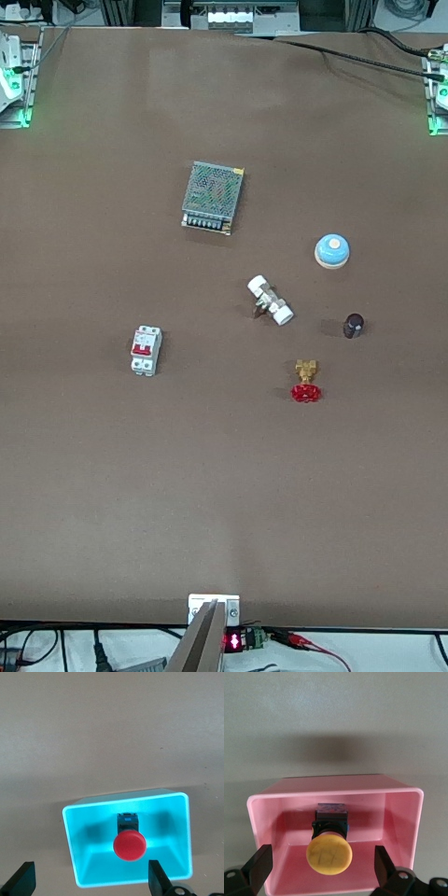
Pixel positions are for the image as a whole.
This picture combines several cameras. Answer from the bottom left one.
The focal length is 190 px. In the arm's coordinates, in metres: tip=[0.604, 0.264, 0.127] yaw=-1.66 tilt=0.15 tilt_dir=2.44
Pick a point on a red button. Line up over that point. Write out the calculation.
Red button: at (129, 845)
Going straight down, the gripper lands at: (105, 815)
Gap right in the picture ≈ 0.034 m
Gap up in the picture ≈ -0.009 m
Picture right, in the arm's axes = (cos(yaw), sin(yaw)) = (cos(-1.66), sin(-1.66)) = (-0.089, -0.996)
Picture up, in the arm's axes = (-sin(yaw), cos(yaw)) = (0.996, -0.089)
Move = gap right × picture right + gap up × picture up = 0.034 × (-0.089, -0.996) + (-0.009) × (0.996, -0.089) = (-0.012, -0.033) m
Target = tip + move = (0.604, 0.264) + (-0.012, -0.033) = (0.592, 0.231) m
Length of the move = √((-0.012)² + (-0.033)²) = 0.035 m
Lined up before the move (within 0.02 m)? 0.035 ≥ 0.02, so no
